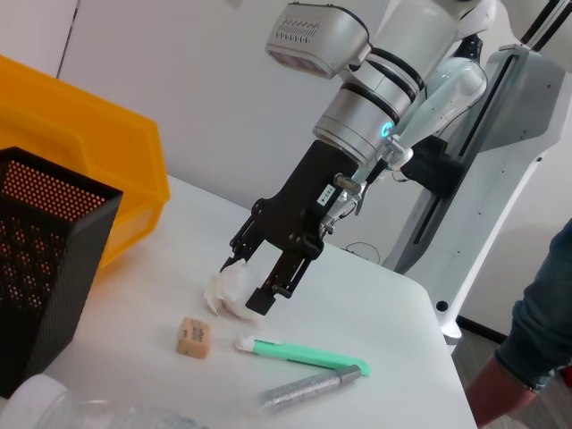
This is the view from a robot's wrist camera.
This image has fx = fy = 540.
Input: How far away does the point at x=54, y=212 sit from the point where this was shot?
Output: It's roughly 34 cm from the lens.
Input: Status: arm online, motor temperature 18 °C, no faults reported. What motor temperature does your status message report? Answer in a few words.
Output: 18 °C
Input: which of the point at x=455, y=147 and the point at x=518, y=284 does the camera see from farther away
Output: The point at x=518, y=284 is farther.
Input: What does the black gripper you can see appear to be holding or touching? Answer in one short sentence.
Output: It appears to be touching a crumpled white object between its fingers.
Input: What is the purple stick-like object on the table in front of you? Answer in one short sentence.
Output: The slim stick-like object on the table is green, not purple.
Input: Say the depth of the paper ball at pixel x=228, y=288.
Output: The camera is 46 cm from the paper ball at pixel x=228, y=288.
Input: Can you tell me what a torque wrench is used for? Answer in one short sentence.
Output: A torque wrench is used to tighten a bolt or nut to a specific torque.
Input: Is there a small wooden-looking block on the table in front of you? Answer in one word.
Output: Yes
